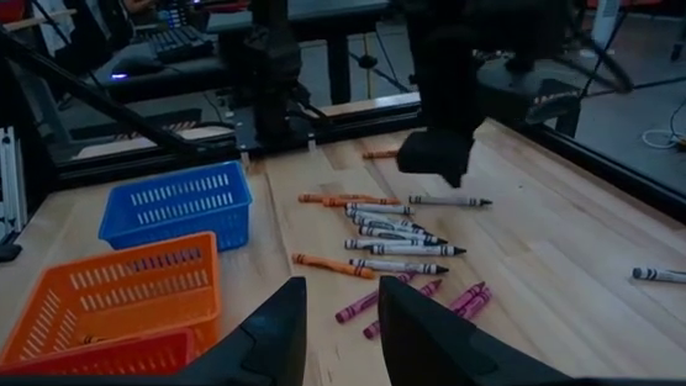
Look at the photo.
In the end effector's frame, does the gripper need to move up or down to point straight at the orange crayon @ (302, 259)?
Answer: down
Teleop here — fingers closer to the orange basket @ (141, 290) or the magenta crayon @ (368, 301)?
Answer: magenta crayon
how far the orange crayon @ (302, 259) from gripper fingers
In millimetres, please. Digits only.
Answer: 296
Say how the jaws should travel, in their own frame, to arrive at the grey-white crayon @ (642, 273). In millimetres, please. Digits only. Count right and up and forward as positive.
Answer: (277, -103, 206)
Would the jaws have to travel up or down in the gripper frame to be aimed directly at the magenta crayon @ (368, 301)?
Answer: down
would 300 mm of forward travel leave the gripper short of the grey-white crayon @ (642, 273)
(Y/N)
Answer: N.
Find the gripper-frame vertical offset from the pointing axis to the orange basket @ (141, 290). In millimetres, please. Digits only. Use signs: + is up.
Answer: -135
